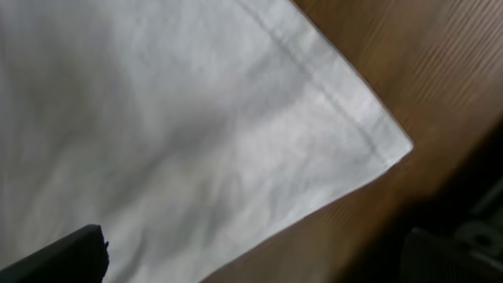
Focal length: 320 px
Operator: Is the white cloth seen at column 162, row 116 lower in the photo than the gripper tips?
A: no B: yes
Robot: A
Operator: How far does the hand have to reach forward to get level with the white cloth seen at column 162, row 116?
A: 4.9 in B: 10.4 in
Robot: A
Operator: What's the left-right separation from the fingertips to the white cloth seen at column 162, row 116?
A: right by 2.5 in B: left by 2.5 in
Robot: B
